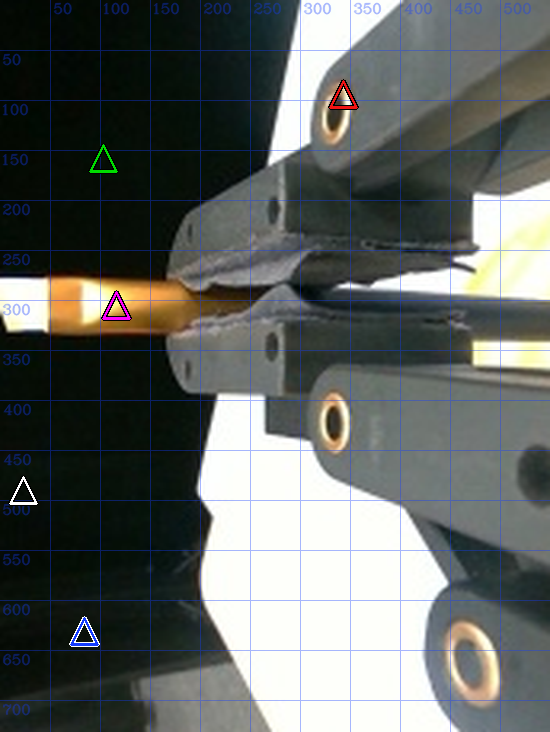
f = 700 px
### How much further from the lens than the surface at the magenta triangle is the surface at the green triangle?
Approximately 81.7 centimetres.

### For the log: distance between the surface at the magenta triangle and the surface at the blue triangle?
Approximately 141.5 centimetres.

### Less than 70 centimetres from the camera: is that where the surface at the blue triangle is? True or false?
False.

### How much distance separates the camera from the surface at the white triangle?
Approximately 114.4 centimetres.

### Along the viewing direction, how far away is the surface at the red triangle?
Approximately 7.5 centimetres.

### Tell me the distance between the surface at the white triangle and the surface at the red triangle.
Approximately 117.4 centimetres.

